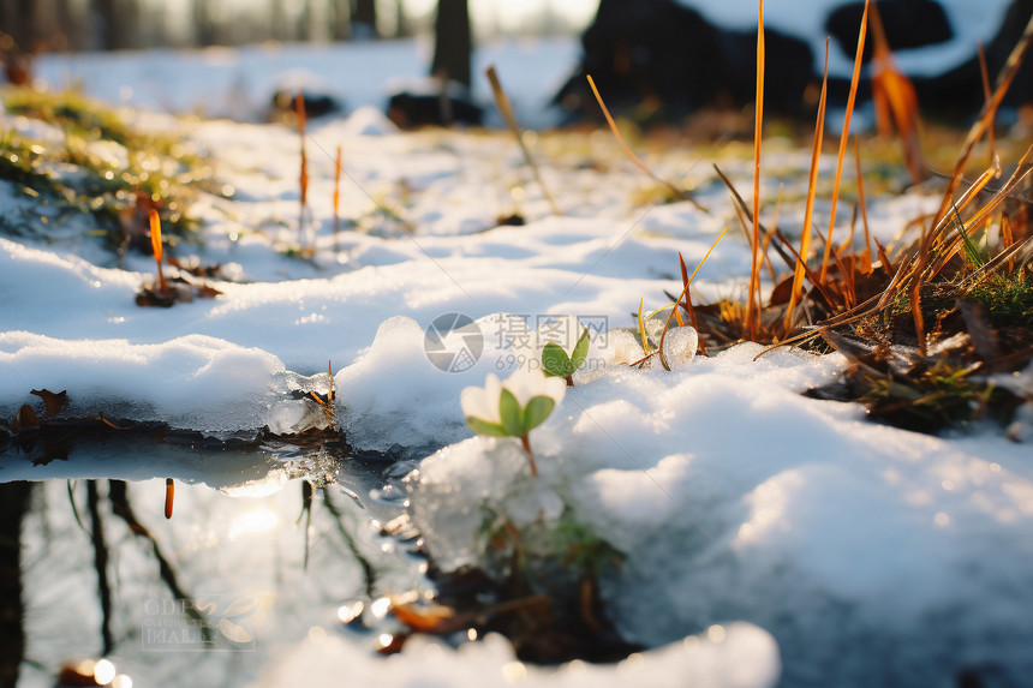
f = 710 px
> From end to end, how long is the dry grass blade at (x=811, y=197)?
Options: 68 mm | 120 mm
120 mm
> gripper aperture needed for the seedling at (x=512, y=406)?
Options: 30 mm | 15 mm
30 mm
> closer to camera: the seedling at (x=512, y=406) or the dry grass blade at (x=811, y=197)?
Options: the seedling | the dry grass blade
the seedling
